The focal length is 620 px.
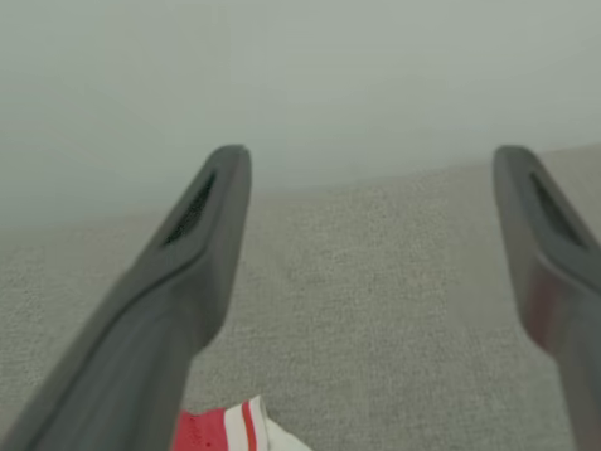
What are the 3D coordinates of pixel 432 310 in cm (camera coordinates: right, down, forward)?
(6.8, 4.3, 32.1)

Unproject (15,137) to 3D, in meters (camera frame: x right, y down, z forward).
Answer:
(-0.272, -0.085, 0.607)

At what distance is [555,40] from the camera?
53.6cm

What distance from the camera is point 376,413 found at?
0.915ft

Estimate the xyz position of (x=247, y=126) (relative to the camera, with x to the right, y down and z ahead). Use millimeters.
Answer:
(-51, -96, 595)

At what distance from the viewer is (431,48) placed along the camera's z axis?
0.544 metres

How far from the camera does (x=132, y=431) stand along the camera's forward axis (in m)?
0.072

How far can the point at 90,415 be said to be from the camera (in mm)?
70

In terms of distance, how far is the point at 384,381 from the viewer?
0.292 meters

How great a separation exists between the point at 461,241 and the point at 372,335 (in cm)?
8.8

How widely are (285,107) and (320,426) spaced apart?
0.362 m

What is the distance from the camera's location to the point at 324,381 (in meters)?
0.298

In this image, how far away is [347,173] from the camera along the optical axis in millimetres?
623

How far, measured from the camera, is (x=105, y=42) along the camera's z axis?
0.548 meters

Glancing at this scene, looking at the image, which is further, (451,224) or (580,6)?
(580,6)

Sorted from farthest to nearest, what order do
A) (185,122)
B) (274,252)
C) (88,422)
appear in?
(185,122) → (274,252) → (88,422)

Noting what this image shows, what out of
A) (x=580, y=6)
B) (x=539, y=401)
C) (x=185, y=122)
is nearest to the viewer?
(x=539, y=401)

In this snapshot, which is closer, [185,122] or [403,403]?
[403,403]

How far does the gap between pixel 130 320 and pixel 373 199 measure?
1.149ft

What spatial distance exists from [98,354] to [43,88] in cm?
56.3

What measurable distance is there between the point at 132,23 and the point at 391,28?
0.230 m

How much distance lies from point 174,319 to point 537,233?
0.164 feet
